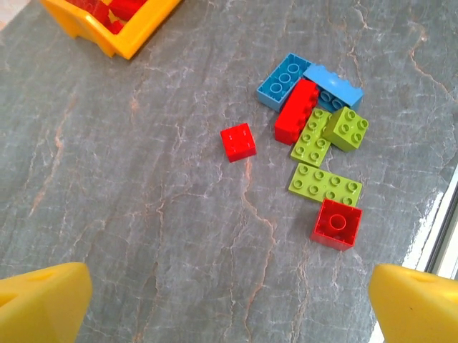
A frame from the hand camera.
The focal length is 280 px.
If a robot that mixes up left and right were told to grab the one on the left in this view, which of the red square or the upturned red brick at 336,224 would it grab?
The upturned red brick.
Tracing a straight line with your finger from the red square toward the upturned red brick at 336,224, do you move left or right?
Right.
